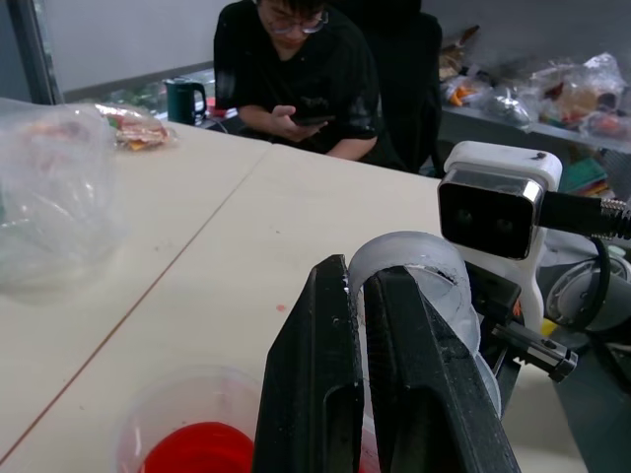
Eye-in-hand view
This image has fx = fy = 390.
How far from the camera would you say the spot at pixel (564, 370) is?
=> That's 0.151 m.
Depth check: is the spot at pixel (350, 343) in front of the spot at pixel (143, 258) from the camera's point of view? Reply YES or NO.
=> YES
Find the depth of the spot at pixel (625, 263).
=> The spot at pixel (625, 263) sits about 0.247 m away.
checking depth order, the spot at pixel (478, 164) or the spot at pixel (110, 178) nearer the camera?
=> The spot at pixel (478, 164), I think.
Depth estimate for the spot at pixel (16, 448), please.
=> Close to 0.235 m.
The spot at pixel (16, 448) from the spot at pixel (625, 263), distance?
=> About 0.397 m, straight-line.
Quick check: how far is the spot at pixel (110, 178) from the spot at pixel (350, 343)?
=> Approximately 0.458 m.
